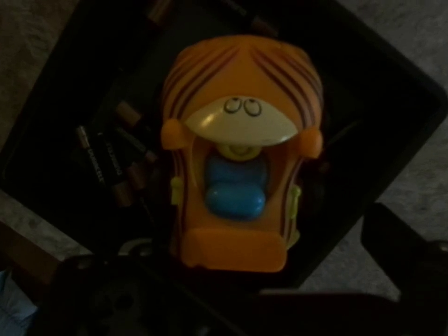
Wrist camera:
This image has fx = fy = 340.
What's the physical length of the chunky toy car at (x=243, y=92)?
About 111 millimeters, I think.

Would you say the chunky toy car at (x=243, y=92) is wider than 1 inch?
Yes

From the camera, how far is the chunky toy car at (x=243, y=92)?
That's 152 millimeters.

